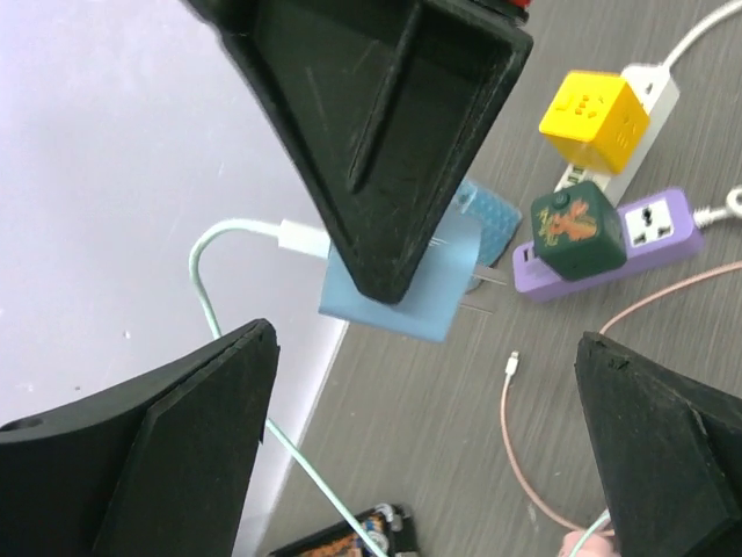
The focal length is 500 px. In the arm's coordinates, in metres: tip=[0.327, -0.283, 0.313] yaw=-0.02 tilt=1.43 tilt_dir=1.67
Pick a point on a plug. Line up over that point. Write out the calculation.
Plug: pixel (579, 243)
Spot straight below the gripper: (700, 467)
Offset right in the picture ≈ -0.024 m
Offset up in the picture ≈ 0.152 m
Picture right, in the arm's axes = (cos(yaw), sin(yaw)) = (cos(-0.02), sin(-0.02)) = (1.000, -0.020)
Picture up, in the arm's axes = (-sin(yaw), cos(yaw)) = (0.020, 1.000)
Move = offset right × picture right + offset up × picture up = -0.024 × (1.000, -0.020) + 0.152 × (0.020, 1.000) = (-0.021, 0.152) m
New position = tip + move = (0.327, -0.283) + (-0.021, 0.152) = (0.306, -0.131) m
Length of the move = √((-0.021)² + 0.152²) = 0.153 m
Lined up before the move (within 0.02 m)? 0.153 ≥ 0.02, so no
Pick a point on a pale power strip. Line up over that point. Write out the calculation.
Pale power strip: pixel (650, 78)
Spot straight below the gripper: (700, 467)
Offset right in the picture ≈ 0.050 m (as if seen from straight overhead; perspective puts the point's pixel left of the landing spot)
Offset up in the picture ≈ 0.326 m
Picture right, in the arm's axes = (cos(yaw), sin(yaw)) = (cos(-0.02), sin(-0.02)) = (1.000, -0.020)
Picture up, in the arm's axes = (-sin(yaw), cos(yaw)) = (0.020, 1.000)
Move = offset right × picture right + offset up × picture up = 0.050 × (1.000, -0.020) + 0.326 × (0.020, 1.000) = (0.057, 0.325) m
New position = tip + move = (0.327, -0.283) + (0.057, 0.325) = (0.384, 0.042) m
Length of the move = √(0.057² + 0.325²) = 0.330 m
Lined up before the move (within 0.02 m)? 0.330 ≥ 0.02, so no
